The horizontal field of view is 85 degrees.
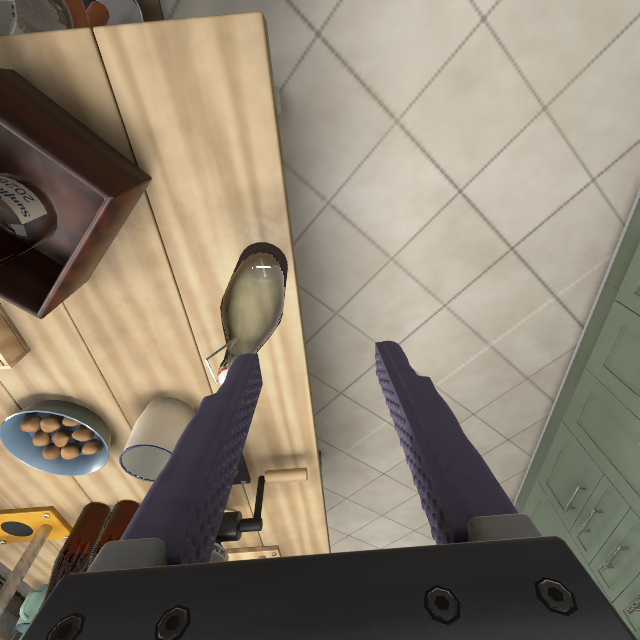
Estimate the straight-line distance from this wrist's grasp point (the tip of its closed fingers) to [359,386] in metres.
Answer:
1.62

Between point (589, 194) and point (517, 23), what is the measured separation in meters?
0.63

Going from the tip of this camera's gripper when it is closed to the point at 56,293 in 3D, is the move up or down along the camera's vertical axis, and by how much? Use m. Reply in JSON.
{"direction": "up", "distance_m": 0.052}

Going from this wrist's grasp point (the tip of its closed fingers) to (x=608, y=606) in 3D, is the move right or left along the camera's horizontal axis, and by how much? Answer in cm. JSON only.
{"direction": "right", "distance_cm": 3.8}

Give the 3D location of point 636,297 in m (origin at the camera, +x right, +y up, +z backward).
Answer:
(1.132, 0.080, -1.244)

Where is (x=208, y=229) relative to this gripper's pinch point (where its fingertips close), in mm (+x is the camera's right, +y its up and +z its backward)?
(-156, 148, -322)

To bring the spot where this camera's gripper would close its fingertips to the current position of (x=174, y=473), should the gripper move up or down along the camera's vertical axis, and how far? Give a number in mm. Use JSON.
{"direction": "down", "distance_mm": 19}

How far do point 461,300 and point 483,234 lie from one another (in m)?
0.29

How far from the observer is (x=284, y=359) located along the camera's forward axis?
618mm

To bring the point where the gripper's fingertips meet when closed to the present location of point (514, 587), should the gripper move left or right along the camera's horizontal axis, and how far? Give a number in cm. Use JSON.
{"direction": "right", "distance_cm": 2.8}

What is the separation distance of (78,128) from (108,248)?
15.6cm

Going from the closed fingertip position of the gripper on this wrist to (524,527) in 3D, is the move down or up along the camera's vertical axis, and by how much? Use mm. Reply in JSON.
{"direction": "down", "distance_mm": 18}

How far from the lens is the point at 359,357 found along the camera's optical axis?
64.73 inches

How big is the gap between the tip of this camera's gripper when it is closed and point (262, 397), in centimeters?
52.7

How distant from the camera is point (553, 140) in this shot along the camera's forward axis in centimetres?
117.0

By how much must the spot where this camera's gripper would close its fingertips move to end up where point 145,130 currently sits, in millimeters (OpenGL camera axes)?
(-211, 251, -255)

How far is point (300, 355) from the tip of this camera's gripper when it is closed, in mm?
451

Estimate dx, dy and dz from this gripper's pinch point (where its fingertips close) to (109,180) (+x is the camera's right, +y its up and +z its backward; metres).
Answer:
(-0.226, 0.171, -0.207)

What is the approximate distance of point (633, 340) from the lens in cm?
127.9

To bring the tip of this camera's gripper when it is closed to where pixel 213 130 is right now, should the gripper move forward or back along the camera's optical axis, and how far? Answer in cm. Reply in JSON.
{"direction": "forward", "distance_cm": 25.7}
